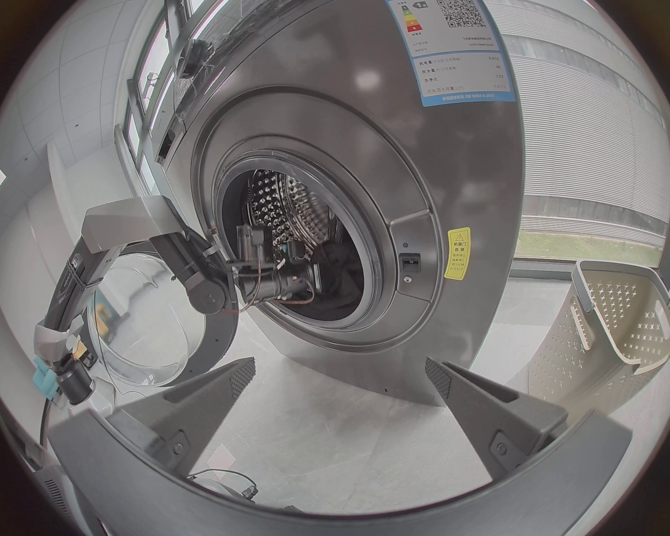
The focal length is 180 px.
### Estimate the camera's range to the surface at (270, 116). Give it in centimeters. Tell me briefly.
The surface at (270, 116) is at a depth of 14.5 centimeters.

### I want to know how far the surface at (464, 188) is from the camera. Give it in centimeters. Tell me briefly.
The surface at (464, 188) is at a depth of 11.2 centimeters.

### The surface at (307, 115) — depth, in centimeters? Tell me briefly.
Looking through the camera, the surface at (307, 115) is about 13.2 centimeters away.

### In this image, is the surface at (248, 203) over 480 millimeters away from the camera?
No.

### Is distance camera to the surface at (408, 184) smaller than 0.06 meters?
No.

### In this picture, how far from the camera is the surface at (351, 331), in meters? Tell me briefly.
The depth of the surface at (351, 331) is 0.316 meters.

